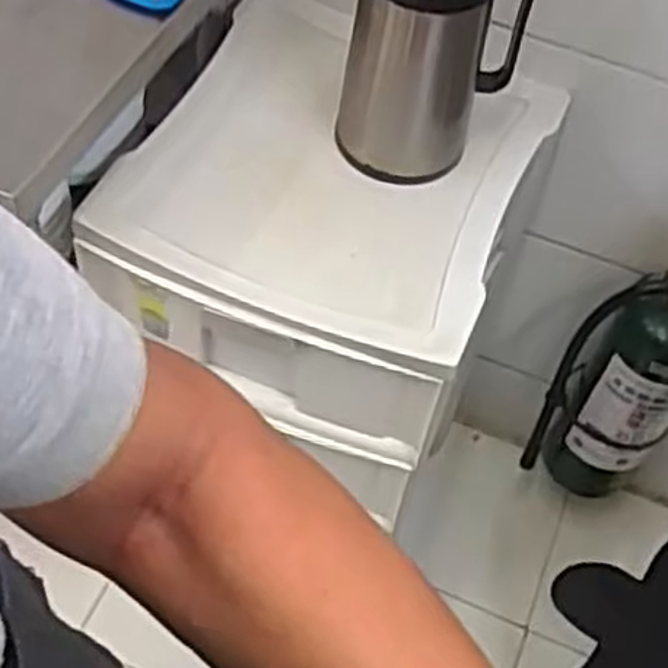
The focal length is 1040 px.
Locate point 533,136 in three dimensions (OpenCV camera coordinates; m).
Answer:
(0.223, -0.221, 1.168)

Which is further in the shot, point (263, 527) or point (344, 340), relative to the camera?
point (344, 340)

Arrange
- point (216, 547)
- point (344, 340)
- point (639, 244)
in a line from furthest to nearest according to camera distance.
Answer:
point (639, 244) > point (344, 340) > point (216, 547)

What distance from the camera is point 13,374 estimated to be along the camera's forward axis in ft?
1.021

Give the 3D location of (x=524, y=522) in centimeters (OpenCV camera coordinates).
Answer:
(30.0, 29.8, 164.7)

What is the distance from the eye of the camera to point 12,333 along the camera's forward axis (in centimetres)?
31.1

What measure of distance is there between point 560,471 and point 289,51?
31.26 inches

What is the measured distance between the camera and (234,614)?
1.223 ft

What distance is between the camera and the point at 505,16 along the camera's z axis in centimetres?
115.1

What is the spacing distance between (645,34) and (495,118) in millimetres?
188

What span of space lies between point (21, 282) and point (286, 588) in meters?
0.141

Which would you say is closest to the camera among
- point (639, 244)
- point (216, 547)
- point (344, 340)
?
point (216, 547)

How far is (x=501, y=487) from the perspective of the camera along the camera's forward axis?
1.673m

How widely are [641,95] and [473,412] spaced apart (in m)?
0.669

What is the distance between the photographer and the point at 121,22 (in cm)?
106.5

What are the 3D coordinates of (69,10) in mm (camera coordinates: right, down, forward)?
(-277, -337, 1085)

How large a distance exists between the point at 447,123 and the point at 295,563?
2.487ft

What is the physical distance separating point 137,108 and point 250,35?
18.8 centimetres

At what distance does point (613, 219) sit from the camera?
1347 millimetres

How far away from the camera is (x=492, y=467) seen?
1.701m

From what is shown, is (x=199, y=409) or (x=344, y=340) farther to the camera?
(x=344, y=340)

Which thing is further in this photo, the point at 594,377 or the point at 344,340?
the point at 594,377

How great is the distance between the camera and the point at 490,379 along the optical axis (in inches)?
65.58
